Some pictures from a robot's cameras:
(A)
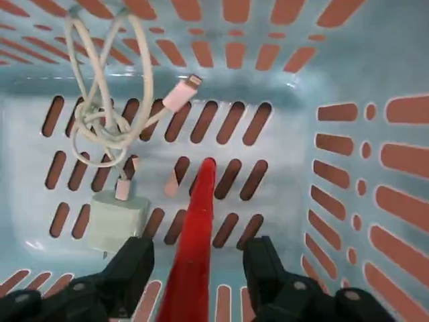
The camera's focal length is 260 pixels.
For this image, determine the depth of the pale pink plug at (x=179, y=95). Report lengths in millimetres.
126 mm

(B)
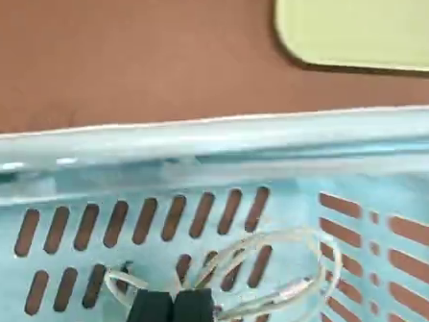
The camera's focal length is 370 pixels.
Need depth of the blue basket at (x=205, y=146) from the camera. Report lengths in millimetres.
103 mm

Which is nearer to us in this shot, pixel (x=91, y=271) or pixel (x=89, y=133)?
pixel (x=89, y=133)

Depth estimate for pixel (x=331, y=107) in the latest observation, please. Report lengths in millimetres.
297 mm

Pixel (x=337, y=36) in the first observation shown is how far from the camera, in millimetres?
125 mm

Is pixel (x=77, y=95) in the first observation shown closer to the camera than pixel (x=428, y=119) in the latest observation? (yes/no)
no

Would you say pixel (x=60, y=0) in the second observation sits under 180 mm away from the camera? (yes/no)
no

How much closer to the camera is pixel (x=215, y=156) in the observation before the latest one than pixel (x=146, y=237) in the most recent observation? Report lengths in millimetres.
62 mm

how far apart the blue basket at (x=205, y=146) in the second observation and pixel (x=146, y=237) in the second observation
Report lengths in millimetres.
195 mm

